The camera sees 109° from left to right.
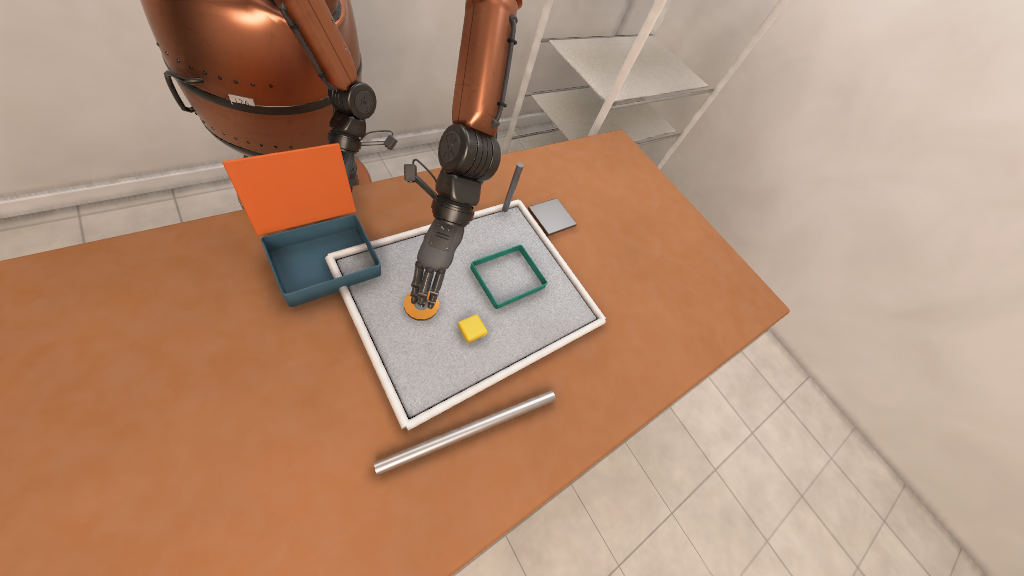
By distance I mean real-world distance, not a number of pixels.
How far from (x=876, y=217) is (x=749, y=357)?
0.817 meters

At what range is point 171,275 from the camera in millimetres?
676

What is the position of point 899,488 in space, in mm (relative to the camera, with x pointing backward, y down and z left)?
(-1766, 958, -1851)

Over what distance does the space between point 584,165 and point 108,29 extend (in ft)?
4.955

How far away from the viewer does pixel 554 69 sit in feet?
7.224

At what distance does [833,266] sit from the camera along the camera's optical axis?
1.722 metres

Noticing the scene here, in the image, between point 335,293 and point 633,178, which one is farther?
point 633,178

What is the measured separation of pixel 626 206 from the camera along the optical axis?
1.102m

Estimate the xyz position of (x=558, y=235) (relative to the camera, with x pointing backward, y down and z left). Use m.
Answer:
(-0.972, -0.138, -0.122)

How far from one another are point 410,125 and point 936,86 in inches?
84.76

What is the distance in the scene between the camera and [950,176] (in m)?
1.336

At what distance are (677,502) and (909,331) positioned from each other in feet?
4.065

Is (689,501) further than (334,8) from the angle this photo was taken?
Yes

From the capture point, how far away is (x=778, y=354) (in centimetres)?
200.3

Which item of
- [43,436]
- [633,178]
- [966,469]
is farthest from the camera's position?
[966,469]

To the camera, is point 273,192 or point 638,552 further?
point 638,552

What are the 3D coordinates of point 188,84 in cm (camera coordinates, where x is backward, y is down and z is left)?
(-74.4, -40.9, 65.1)

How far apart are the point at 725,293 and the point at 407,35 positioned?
1.628m

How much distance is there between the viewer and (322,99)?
2.686 feet

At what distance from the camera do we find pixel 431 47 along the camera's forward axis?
169.9 centimetres

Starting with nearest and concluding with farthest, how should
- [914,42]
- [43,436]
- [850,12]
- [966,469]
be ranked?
[43,436] < [914,42] < [850,12] < [966,469]

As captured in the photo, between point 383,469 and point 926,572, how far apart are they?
240.6 centimetres

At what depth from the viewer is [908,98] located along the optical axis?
1.355 m
